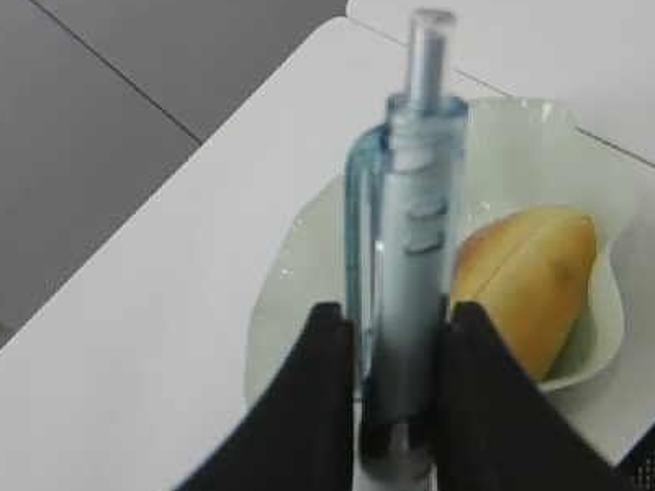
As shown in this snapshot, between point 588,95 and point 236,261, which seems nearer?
point 588,95

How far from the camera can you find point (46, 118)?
3.331 feet

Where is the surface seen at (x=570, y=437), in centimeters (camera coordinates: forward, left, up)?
(8.2, -2.5, -1.9)

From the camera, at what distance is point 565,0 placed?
526 millimetres

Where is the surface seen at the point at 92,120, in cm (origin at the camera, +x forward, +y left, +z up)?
(104.6, 29.7, 16.1)

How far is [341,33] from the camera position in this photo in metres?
0.703

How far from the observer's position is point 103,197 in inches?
43.52

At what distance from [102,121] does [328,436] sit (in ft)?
3.369

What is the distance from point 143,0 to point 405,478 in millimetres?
975

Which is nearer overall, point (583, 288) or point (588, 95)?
point (583, 288)

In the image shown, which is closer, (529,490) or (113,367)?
(529,490)

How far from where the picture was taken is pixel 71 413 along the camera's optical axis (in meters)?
0.634

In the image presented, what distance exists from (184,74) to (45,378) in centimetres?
51.4

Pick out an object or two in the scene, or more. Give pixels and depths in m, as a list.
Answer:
- bread (524,264): 0.349 m
- pale blue pen (406,239): 0.105 m
- green wavy plate (285,305): 0.464 m

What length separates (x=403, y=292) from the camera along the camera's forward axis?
10.7cm

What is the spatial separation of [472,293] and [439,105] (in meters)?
0.260

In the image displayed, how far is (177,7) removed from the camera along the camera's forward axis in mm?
1028

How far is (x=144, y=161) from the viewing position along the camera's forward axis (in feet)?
3.637
